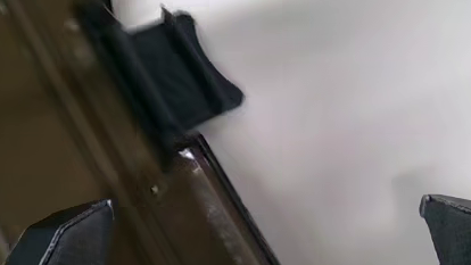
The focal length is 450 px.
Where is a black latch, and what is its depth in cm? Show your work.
Location: (175, 91)
Edge pixels: (117, 83), (196, 32)
Apparent size = sqrt((196 - 117)^2 + (83 - 32)^2) = 94 px
Actual size: about 2.7 cm
Distance from the camera = focal length * actual size / apparent size = 450 * 2.7 / 94 = 12.9 cm
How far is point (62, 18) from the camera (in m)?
0.126
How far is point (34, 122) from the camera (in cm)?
11.8
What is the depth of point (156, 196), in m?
0.114
